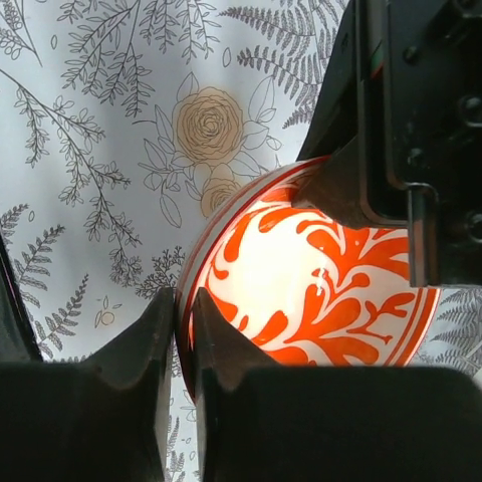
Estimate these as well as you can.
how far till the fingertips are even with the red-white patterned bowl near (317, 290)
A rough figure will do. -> Roughly 2 cm.
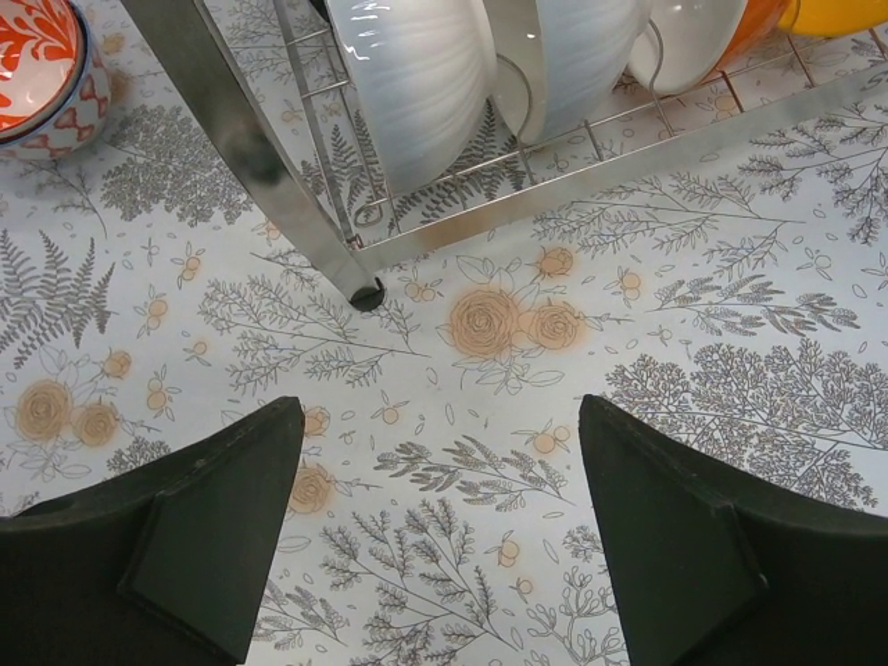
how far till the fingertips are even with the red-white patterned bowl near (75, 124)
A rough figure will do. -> Roughly 24 cm.
